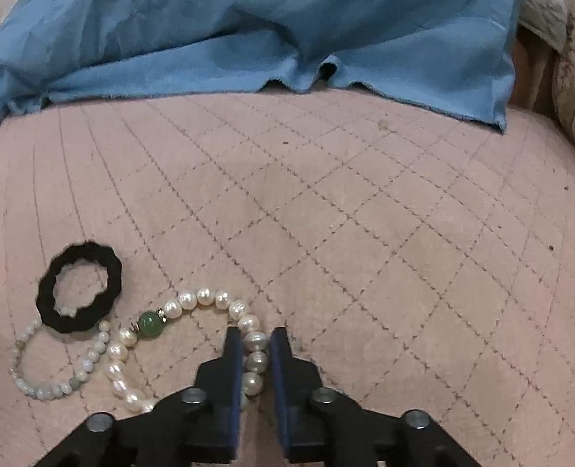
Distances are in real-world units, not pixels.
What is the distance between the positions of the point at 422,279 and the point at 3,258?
27.3cm

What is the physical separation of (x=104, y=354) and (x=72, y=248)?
0.068 metres

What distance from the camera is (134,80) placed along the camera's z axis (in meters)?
0.313

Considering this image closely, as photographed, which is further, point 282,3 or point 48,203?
point 282,3

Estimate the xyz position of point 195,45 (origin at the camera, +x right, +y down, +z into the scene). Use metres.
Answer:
(-0.103, -0.233, 0.310)

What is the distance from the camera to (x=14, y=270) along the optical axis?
14.2 centimetres

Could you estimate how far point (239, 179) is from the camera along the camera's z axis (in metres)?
0.194

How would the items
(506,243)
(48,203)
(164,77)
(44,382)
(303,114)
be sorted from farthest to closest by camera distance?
(164,77)
(303,114)
(48,203)
(506,243)
(44,382)

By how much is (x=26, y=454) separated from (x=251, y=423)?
11.6 centimetres

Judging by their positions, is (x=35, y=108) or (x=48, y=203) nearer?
(x=48, y=203)

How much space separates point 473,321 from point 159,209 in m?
0.189

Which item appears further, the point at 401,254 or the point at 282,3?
the point at 282,3

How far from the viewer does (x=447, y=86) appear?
11.63 inches

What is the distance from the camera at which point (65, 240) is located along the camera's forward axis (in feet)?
0.524

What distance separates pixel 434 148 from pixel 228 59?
24.7 cm

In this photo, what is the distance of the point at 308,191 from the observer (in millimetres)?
187

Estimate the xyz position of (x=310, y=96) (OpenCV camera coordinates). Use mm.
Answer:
(25, -136, 281)

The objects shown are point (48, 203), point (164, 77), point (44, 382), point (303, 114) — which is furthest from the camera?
point (164, 77)

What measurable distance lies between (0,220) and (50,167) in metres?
0.070

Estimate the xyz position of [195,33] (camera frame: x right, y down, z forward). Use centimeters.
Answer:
(-10.3, -24.7, 30.2)

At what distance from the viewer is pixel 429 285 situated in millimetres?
143

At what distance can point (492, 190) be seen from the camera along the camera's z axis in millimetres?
194

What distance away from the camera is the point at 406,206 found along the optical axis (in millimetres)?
179
